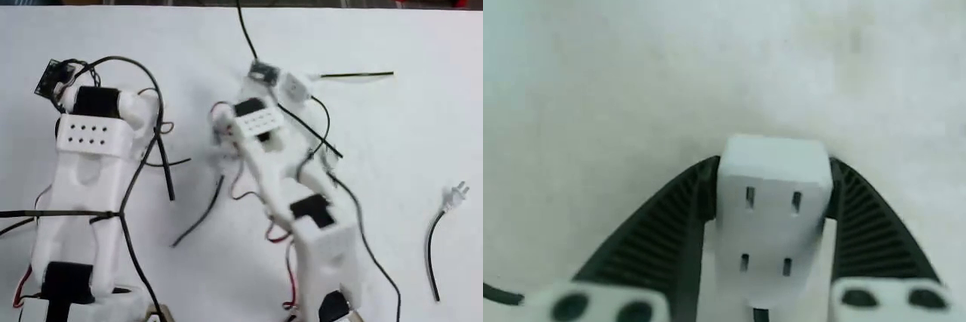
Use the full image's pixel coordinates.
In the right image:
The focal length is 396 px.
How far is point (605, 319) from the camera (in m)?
0.071
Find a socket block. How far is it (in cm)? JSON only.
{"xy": [770, 210], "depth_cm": 12.0}
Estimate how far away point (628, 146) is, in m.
0.150
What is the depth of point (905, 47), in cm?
11.8
